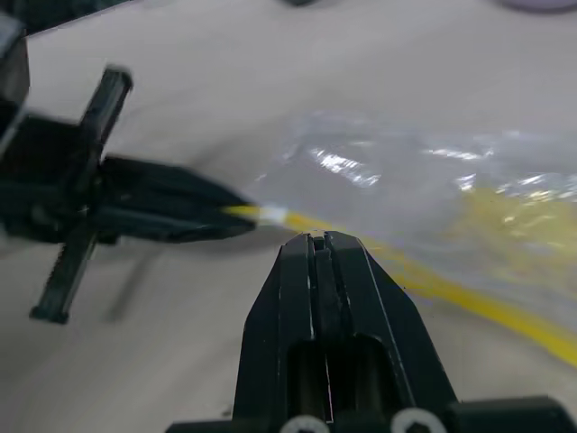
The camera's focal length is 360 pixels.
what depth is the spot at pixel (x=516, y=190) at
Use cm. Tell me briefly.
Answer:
20.6 centimetres from the camera.
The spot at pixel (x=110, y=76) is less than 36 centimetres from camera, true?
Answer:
yes
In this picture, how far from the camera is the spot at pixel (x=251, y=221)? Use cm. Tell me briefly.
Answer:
17.8 centimetres from the camera.
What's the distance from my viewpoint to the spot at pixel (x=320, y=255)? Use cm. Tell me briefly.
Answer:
It's roughly 8.0 centimetres from the lens.
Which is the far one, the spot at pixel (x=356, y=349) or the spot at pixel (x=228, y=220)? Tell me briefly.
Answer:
Looks like the spot at pixel (x=228, y=220).
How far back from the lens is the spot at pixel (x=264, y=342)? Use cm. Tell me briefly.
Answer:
Roughly 6.2 centimetres.
